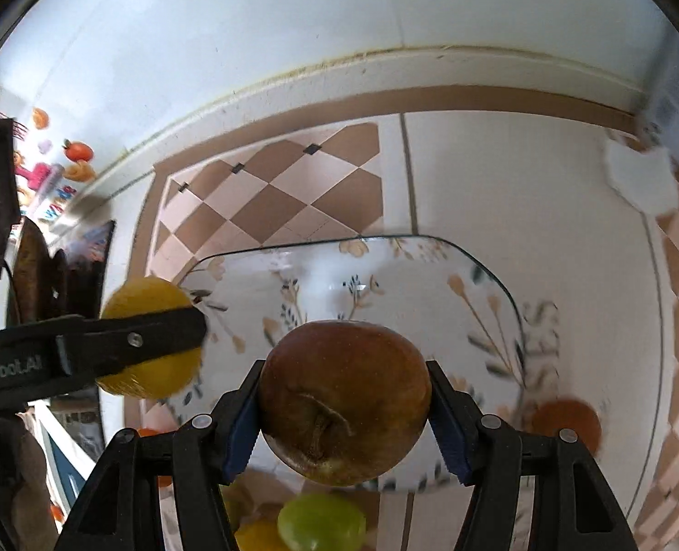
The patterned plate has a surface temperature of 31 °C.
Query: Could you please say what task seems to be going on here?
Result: Fruit seems to be being moved by grippers over or onto a plate.
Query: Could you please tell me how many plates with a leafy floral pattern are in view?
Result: There is one plate with a leafy floral pattern.
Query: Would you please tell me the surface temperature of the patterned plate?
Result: The patterned plate's surface temperature is 31 °C.
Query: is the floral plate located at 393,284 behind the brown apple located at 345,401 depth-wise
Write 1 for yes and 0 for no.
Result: 1
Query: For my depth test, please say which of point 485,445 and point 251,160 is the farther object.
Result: point 251,160
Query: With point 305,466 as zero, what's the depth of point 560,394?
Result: 2.3 inches
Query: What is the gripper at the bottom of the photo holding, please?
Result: A reddish-brown apple.
